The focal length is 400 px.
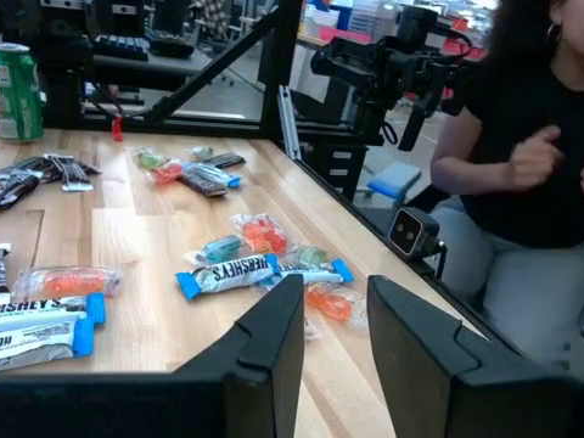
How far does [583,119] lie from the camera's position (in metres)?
0.634

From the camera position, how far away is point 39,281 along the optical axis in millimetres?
317

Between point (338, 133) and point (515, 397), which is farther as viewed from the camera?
point (338, 133)

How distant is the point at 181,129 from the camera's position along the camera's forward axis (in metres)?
0.713

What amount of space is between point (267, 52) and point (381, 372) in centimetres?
73.5

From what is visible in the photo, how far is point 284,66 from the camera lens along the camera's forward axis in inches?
28.74

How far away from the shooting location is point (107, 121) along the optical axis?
2.163 ft

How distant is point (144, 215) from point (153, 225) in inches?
0.94

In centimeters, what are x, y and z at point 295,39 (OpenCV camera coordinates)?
(0.6, -32.4, 71.2)

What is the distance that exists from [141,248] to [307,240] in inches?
7.04

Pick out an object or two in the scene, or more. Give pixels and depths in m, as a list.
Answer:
- person (567, 158): 0.651 m
- green can (9, 90): 0.512 m

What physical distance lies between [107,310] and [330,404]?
0.593 feet

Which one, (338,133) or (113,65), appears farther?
(113,65)

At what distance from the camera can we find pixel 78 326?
27.1cm

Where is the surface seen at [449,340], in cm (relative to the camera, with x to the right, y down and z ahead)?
(2.8, 2.1, 6.8)

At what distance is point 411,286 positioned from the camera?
408mm

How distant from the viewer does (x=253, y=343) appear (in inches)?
2.63

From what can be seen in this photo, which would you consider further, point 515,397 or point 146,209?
point 146,209
